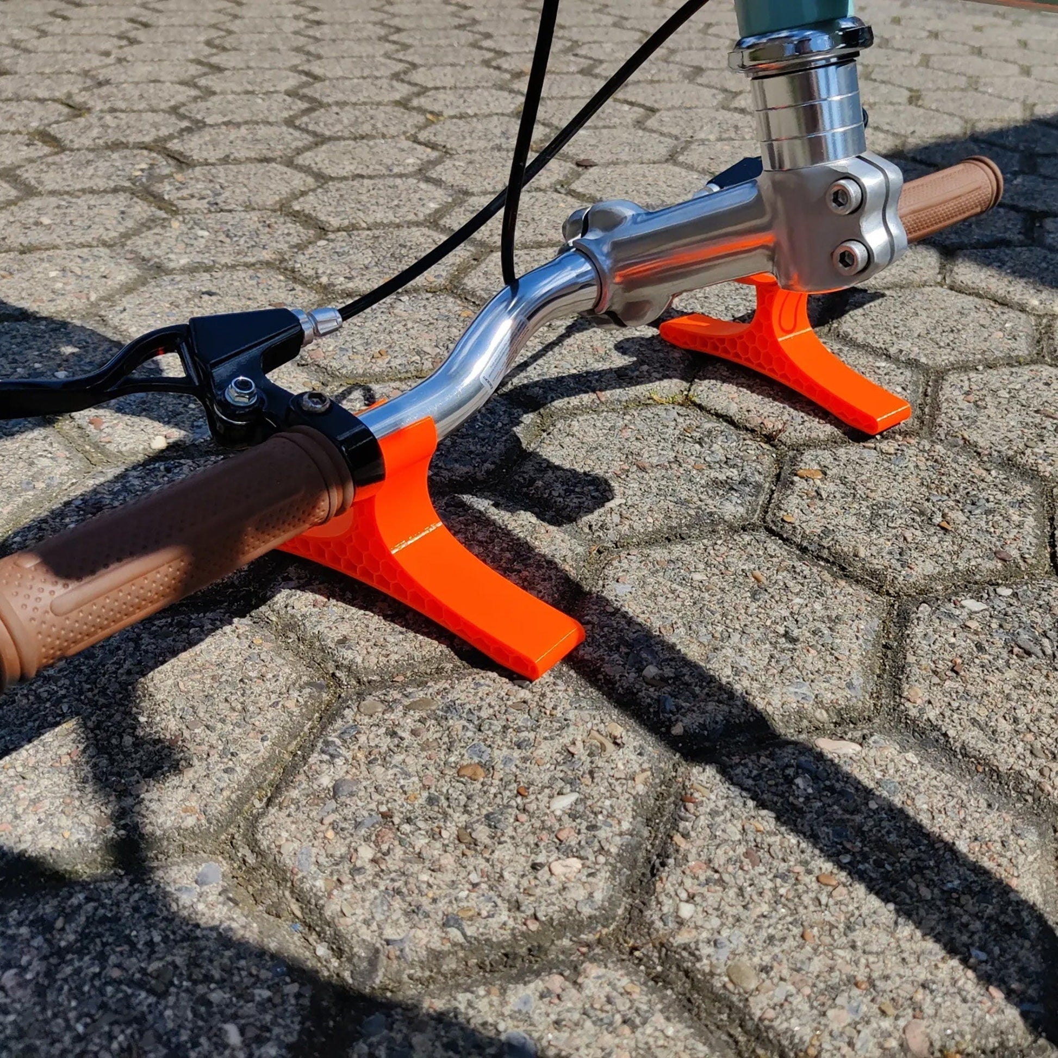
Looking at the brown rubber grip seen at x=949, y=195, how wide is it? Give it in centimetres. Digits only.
2.9
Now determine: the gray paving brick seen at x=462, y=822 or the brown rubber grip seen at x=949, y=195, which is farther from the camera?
brown rubber grip
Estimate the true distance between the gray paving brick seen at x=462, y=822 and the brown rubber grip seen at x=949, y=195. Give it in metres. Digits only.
0.463
